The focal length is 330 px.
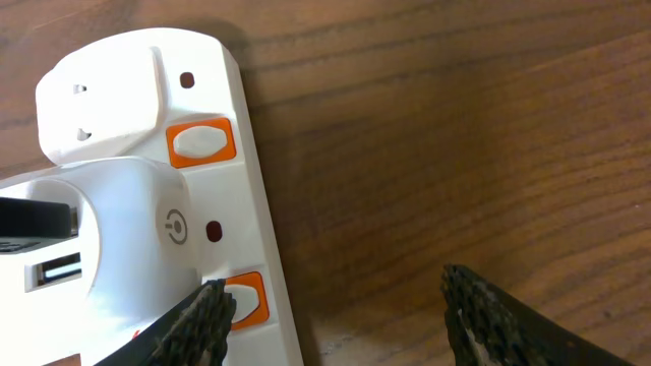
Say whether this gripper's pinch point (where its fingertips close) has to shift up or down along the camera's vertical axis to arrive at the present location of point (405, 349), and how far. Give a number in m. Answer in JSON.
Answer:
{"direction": "down", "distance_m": 0.024}

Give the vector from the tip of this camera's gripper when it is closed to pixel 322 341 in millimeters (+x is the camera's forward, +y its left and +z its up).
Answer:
(23, 0, -22)

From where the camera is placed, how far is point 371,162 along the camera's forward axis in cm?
12.5

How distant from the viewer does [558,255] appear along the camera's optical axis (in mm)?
112

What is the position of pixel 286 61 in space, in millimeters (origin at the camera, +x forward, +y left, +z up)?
(137, 15, 50)

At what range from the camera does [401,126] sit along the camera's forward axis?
12.6 cm

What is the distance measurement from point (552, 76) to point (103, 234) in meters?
0.153

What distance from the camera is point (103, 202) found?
7.6cm

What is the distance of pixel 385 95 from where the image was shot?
12.9cm

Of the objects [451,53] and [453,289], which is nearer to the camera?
[453,289]

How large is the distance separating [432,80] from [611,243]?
0.083 m

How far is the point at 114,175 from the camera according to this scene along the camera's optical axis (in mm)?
79

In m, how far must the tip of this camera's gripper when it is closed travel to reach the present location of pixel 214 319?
0.031

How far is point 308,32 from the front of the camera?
0.453ft

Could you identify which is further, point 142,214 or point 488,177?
point 488,177

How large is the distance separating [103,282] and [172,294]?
0.051ft

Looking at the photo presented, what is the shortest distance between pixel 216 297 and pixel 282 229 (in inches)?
1.49

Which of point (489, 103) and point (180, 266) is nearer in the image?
point (180, 266)

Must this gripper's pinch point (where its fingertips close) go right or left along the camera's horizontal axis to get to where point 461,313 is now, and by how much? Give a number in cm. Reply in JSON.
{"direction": "right", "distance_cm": 3.1}

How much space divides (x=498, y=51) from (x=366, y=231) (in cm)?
8.6

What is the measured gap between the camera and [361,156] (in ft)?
0.414

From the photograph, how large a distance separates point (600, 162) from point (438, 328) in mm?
87

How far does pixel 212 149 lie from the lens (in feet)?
0.365

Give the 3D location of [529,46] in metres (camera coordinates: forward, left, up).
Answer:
(0.125, -0.079, 0.052)

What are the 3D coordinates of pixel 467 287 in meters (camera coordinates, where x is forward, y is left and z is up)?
(0.080, -0.035, -0.026)
